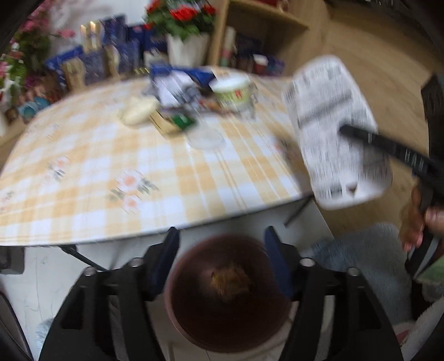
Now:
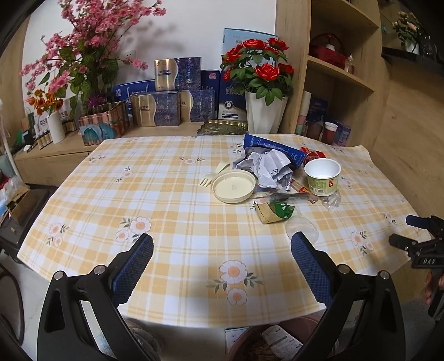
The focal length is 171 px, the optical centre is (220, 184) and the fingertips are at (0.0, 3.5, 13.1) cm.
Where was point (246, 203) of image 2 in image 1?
[150, 123]
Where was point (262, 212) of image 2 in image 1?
[158, 125]
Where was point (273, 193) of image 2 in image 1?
[178, 111]
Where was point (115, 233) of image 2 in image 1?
[42, 177]
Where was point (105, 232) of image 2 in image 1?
[35, 180]
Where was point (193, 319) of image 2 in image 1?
[92, 232]
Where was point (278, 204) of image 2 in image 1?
[177, 116]
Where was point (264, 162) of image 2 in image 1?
[166, 84]
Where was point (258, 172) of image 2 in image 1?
[161, 94]
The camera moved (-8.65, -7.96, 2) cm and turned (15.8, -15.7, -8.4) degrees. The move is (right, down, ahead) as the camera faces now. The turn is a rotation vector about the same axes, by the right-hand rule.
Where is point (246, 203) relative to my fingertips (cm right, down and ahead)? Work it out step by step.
Same point in image 1: (150, 123)
Lens distortion: too large to triangulate
Depth ~ 33.0 cm
Right of the camera = (x - centre x) * depth / focal length = (246 - 220) * 33.0 / 171 = 5.0 cm
Down from the camera = (y - centre y) * depth / focal length = (203 - 184) * 33.0 / 171 = 3.7 cm
Offset = (right, down, depth) - fingertips = (5.0, 3.7, 33.0) - (0.0, 3.5, 13.1) = (5.0, 0.2, 19.9) cm
Between the fingers? no
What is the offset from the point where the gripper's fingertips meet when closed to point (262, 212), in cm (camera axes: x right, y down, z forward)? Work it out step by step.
Same point in image 1: (158, 125)
Lens distortion: too large to triangulate
Depth ~ 28.4 cm
Right of the camera = (x - centre x) * depth / focal length = (262 - 220) * 28.4 / 171 = 7.0 cm
Down from the camera = (y - centre y) * depth / focal length = (212 - 184) * 28.4 / 171 = 4.7 cm
Offset = (right, down, depth) - fingertips = (7.0, 4.7, 28.4) - (0.0, 3.5, 13.1) = (7.0, 1.2, 15.3) cm
Between the fingers? no
